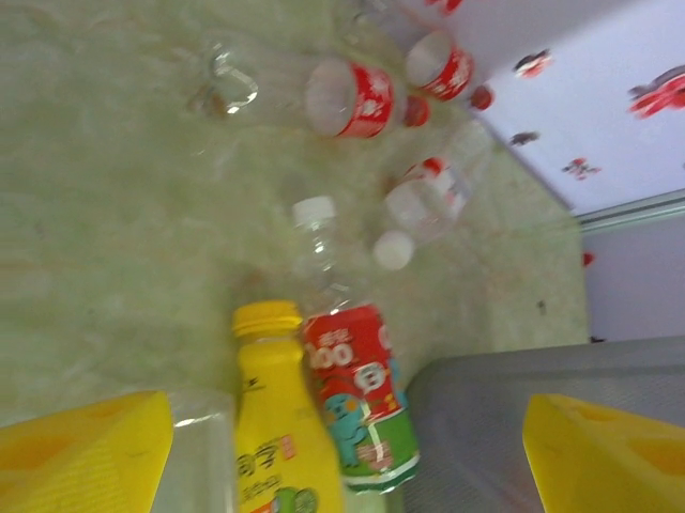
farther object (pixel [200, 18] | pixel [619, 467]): Pixel [200, 18].
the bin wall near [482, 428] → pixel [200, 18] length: 37.8 cm.
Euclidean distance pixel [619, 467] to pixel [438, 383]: 33.1 cm.
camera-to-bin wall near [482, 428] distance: 31.8 cm.
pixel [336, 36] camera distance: 42.3 cm.
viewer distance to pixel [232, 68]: 28.6 cm.
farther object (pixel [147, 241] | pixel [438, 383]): Pixel [438, 383].
